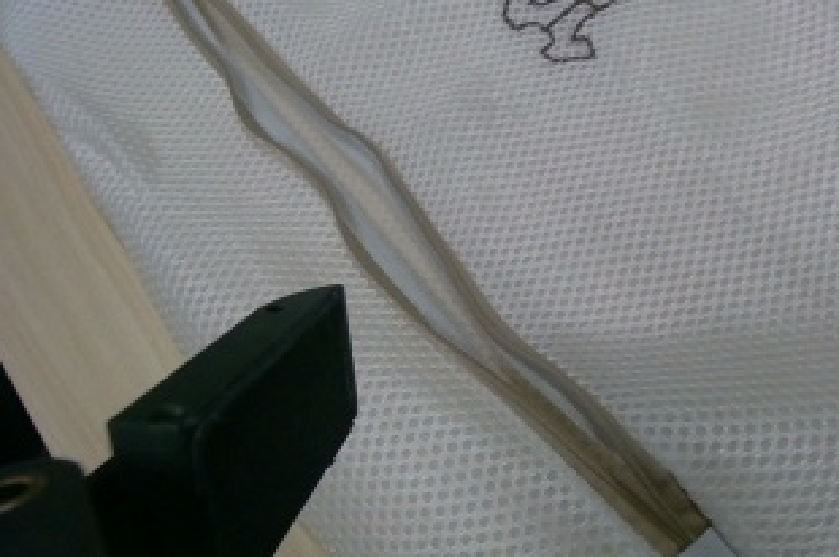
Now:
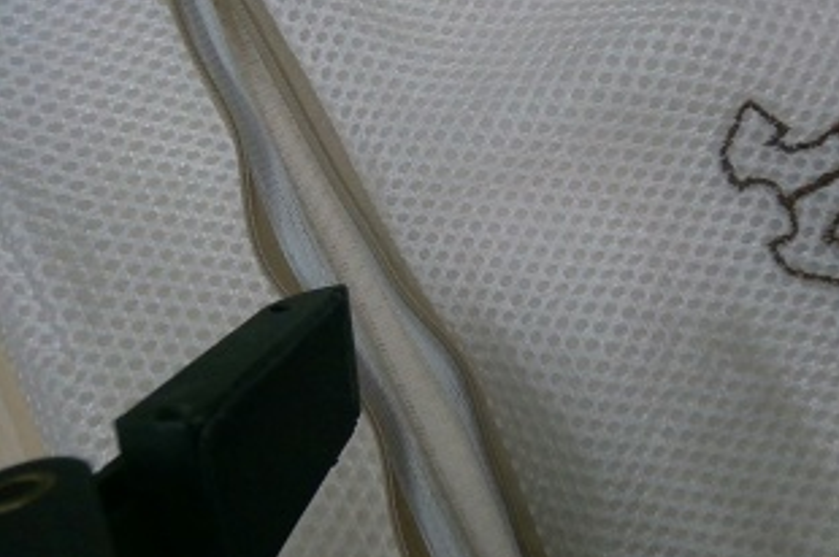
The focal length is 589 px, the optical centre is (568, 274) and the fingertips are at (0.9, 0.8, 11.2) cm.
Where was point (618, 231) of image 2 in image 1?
[452, 66]
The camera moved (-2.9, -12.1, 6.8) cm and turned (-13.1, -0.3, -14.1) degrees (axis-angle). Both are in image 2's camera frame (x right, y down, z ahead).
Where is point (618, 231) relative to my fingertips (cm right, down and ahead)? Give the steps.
Match in image 1: (452, 66)
Lens distortion: small
Without the rotation = (452, 66) rotated by (13.1, 0.3, 14.1) degrees = (520, -126)
Disparity in y = -126 − 231 = -357 px
Pixels from centre = -126 − 274 = -400 px
Depth = (focal length × move down − pixels from centre × move ahead) / disparity = (589 × (-12.1) − (-400) × 6.8) / (-357) = (-7126.9 − (-2720)) / (-357) = -4406.9 / (-357) = 12.3 cm
Right of the camera = (x − centre x) × depth / focal length = (618 − 568) × 12.3 / 589 = 1.0 cm
Down from the camera = (y − centre y) × depth / focal length = (231 − 274) × 12.3 / 589 = -0.9 cm
Offset = (right, down, depth) − fingertips = (1.0, -0.9, 12.3) − (0.9, 0.8, 11.2) = (0.1, -1.7, 1.1) cm
Is that point where the fingertips would close? no
